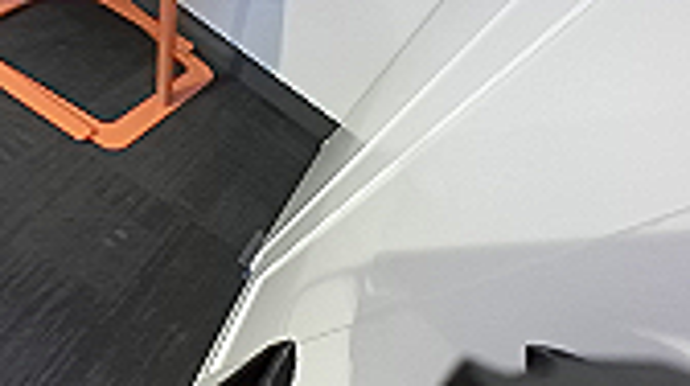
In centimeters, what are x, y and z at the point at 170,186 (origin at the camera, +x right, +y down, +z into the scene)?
(-41.8, -4.0, 90.5)

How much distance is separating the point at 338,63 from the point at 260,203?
17.68 inches

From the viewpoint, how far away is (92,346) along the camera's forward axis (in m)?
0.703

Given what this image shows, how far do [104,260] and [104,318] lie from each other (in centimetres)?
11.8

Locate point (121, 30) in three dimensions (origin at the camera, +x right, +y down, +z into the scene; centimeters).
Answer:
(-60.2, -47.4, 100.5)

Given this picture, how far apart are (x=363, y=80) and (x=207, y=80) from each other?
0.465 metres

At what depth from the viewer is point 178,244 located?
86.1cm

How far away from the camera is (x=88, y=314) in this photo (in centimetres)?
71.9

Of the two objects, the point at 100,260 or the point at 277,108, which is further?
the point at 277,108

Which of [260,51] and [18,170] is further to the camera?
[260,51]

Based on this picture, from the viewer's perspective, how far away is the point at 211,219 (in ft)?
3.036

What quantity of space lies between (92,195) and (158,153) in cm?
17.9

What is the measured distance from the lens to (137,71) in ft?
3.224

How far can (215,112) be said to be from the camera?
1059mm

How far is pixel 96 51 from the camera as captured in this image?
3.110ft

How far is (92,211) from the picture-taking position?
795mm

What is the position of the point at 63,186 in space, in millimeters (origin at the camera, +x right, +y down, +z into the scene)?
(-593, -35, 785)

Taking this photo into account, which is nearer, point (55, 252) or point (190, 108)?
point (55, 252)

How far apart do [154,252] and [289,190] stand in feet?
1.319

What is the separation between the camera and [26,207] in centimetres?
73.6

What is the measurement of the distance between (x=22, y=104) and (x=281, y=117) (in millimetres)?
637
